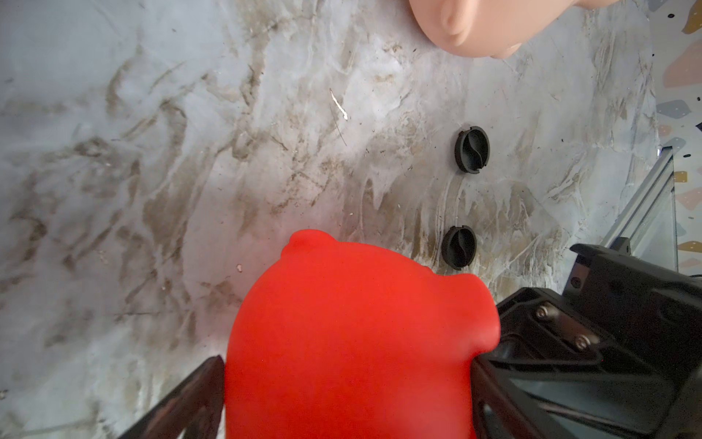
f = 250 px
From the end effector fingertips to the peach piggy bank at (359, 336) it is 2.6 cm.
